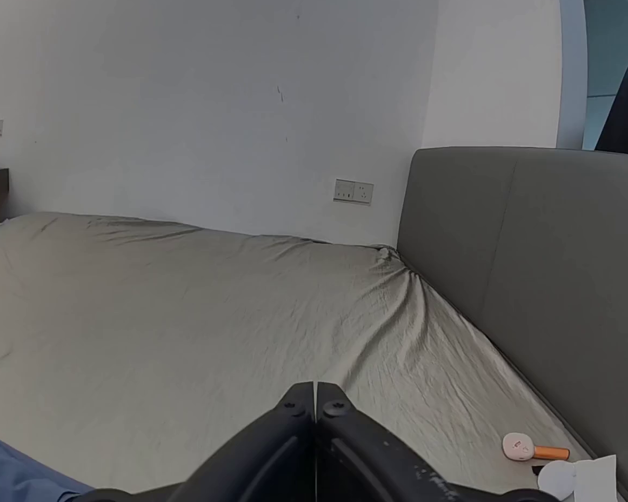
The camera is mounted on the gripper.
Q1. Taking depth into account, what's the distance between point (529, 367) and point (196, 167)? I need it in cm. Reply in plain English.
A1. The real-world distance between point (529, 367) and point (196, 167) is approximately 142.3 cm.

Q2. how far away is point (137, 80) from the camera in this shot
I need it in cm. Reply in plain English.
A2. The camera depth at point (137, 80) is 116.3 cm.

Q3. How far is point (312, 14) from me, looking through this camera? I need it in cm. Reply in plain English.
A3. Point (312, 14) appears at a camera distance of 114.7 cm.

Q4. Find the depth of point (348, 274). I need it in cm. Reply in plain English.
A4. The distance between the lens and point (348, 274) is 108.4 cm.

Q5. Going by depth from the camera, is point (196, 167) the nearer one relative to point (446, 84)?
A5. No.

